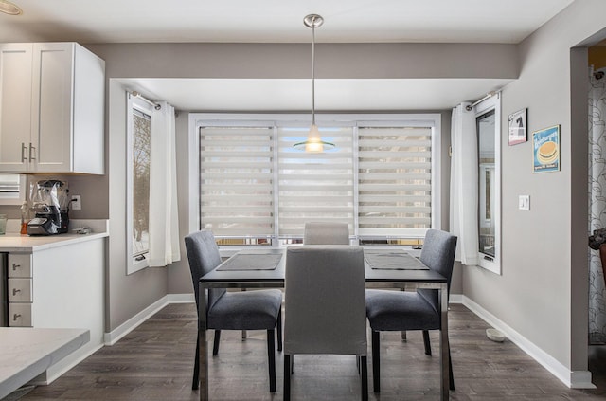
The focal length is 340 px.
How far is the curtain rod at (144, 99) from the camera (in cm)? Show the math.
Opposite edges: (129, 91), (161, 108)
Real size: about 35.4 cm
Size in the image = sqrt((161 - 129)^2 + (108 - 91)^2) = 36 px
Distance = focal length * real size / size in the image = 340 * 35.4 / 36 = 334.3 cm
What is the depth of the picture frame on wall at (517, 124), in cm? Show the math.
Opposite edges: (518, 111), (517, 144)
Real size: about 27.8 cm
Size in the image = sqrt((518 - 517)^2 + (144 - 111)^2) = 33 px
Distance = focal length * real size / size in the image = 340 * 27.8 / 33 = 286.4 cm
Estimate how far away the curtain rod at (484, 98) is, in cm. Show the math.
Opposite edges: (465, 109), (499, 91)
Real size: about 38.9 cm
Size in the image = sqrt((499 - 465)^2 + (109 - 91)^2) = 38 px
Distance = focal length * real size / size in the image = 340 * 38.9 / 38 = 348.1 cm
